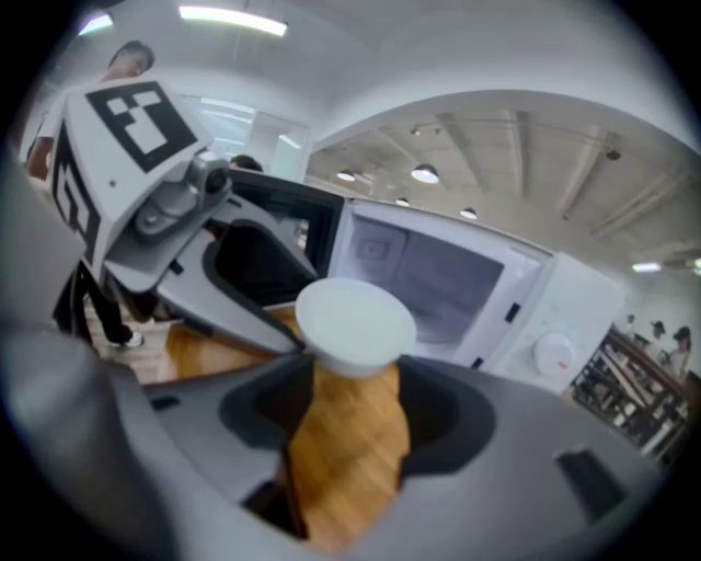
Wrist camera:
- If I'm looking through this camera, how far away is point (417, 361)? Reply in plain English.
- The camera is 8.4 cm from point (417, 361).
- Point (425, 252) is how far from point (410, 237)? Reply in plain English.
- Just about 6.8 cm.
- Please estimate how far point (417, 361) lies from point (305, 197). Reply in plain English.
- Straight line: 28.3 cm.
